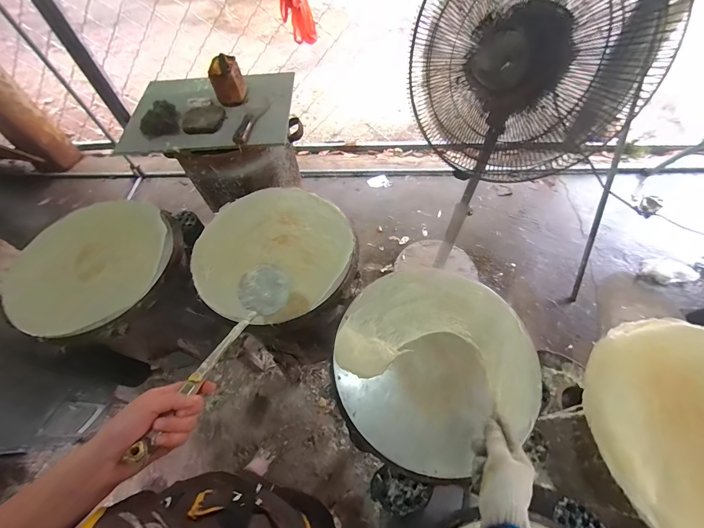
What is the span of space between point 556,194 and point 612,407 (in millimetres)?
1784

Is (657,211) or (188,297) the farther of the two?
(657,211)

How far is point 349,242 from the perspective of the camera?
2.497ft

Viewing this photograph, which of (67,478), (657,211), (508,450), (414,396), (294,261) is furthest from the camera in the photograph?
(657,211)

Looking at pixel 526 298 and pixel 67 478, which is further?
pixel 526 298

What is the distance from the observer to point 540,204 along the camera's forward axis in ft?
6.403

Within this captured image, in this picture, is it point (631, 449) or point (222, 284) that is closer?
point (631, 449)

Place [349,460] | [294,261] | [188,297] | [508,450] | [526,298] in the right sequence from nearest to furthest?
[508,450] < [294,261] < [188,297] < [349,460] < [526,298]

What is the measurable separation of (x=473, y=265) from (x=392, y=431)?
4.048ft

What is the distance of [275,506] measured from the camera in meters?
0.458

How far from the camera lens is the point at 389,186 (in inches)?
77.55

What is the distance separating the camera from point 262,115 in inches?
35.48

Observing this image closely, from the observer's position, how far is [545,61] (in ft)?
1.959

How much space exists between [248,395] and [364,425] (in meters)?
0.982

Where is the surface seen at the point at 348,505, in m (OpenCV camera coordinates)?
(-0.012, 0.894, 1.127)

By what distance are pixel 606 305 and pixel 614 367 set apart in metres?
1.265

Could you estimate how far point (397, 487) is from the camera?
624mm

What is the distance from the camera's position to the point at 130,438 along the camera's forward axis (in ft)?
1.058

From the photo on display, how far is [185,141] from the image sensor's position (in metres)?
0.906

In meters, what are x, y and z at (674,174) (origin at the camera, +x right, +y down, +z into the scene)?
(2.102, -0.586, 1.981)

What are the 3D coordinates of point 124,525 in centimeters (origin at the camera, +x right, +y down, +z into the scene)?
(-20.4, 23.4, 27.2)

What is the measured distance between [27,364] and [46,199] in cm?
189.6

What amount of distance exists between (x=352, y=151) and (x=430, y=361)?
79.79 inches
